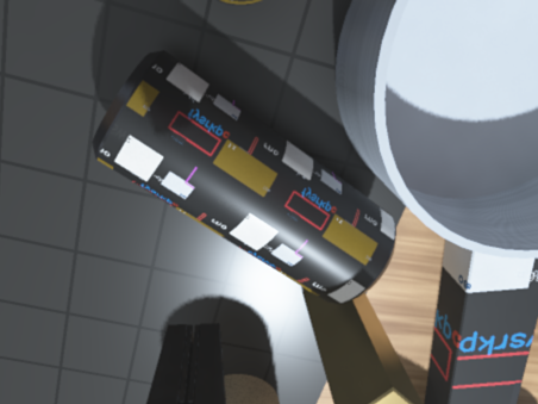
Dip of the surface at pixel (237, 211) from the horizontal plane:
11°
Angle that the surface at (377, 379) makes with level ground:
90°
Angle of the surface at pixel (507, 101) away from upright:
90°
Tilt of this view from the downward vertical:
23°
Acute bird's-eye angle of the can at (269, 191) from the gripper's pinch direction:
36°
